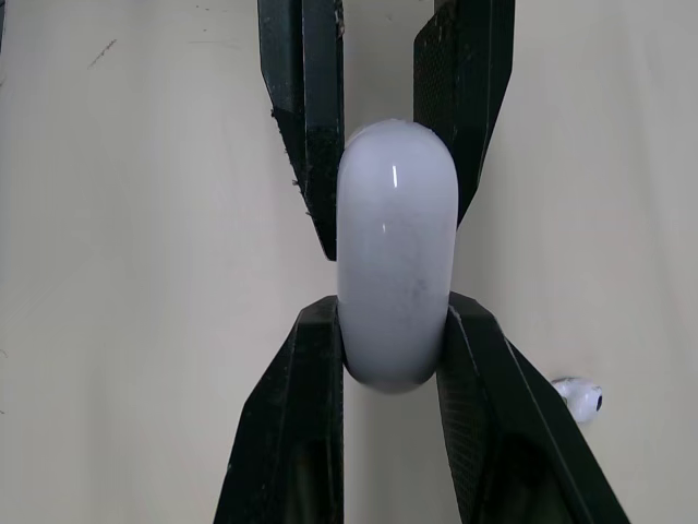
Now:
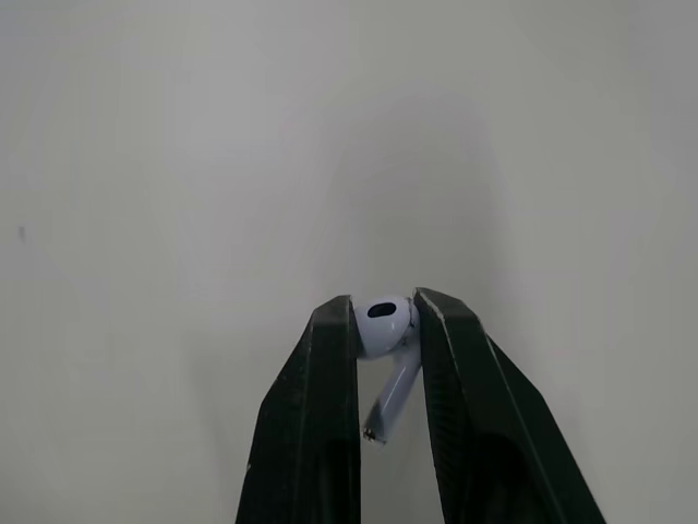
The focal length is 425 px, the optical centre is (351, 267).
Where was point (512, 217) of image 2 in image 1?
out of view
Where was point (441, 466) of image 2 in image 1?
on the gripper
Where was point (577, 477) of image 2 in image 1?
on the gripper
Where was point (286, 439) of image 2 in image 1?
on the gripper
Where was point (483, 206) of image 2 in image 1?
out of view
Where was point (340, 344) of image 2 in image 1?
on the gripper
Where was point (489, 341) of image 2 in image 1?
on the gripper
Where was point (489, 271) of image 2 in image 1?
out of view
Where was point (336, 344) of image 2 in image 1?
on the gripper
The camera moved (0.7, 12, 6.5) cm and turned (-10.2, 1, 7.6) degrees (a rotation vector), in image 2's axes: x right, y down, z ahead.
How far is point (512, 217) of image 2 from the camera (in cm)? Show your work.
In image 1: out of view, so can't triangulate
Depth by eye: about 12.9 cm
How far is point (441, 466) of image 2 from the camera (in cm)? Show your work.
In image 1: it moves with the camera, so can't triangulate
Depth by eye: about 7.5 cm
